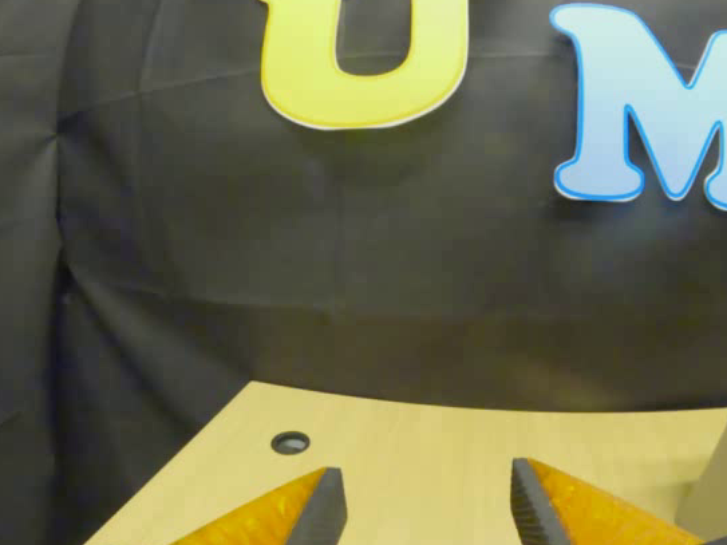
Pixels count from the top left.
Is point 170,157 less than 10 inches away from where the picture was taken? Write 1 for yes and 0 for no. 0
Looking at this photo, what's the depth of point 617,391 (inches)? 21.5 inches
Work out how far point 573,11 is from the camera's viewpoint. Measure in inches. 16.8 inches
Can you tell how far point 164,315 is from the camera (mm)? 739 millimeters
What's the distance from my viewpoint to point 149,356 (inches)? 30.9 inches
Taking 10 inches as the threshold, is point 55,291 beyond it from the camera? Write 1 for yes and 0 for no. 1
